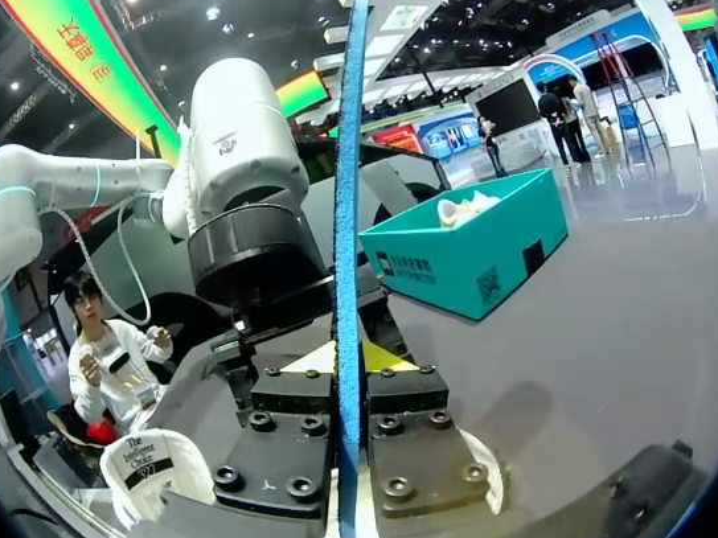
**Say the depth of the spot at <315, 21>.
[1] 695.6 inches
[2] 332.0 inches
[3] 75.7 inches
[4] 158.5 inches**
4

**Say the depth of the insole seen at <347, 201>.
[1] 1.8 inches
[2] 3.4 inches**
2

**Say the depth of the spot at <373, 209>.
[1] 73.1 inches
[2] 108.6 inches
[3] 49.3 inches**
2

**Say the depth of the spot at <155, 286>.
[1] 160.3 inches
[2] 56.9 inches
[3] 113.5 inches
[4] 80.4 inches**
4

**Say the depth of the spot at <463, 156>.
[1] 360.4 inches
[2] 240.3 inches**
2

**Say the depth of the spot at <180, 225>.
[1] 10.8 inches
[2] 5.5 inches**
1

